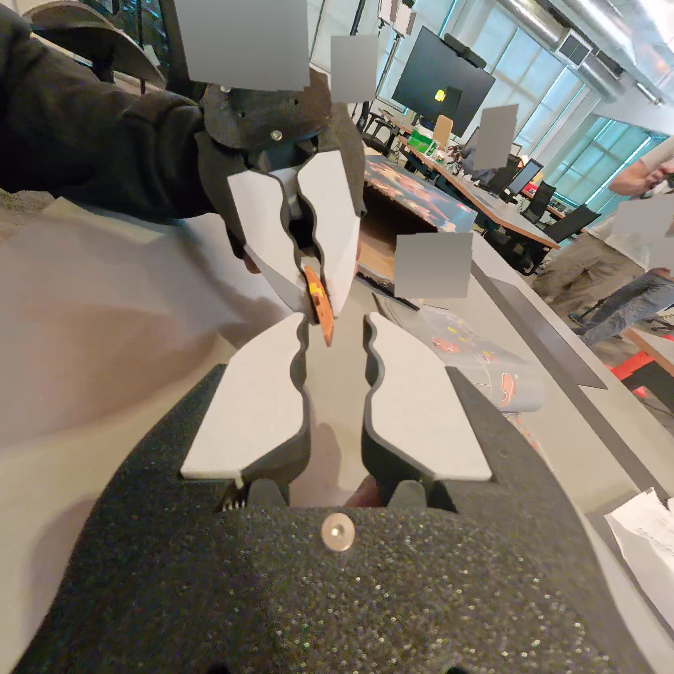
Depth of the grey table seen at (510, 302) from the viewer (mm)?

~515 mm

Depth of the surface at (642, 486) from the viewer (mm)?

~292 mm

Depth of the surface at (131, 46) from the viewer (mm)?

~307 mm

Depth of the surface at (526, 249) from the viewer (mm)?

~2463 mm

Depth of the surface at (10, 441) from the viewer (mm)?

~130 mm

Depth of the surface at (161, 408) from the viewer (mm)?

~165 mm

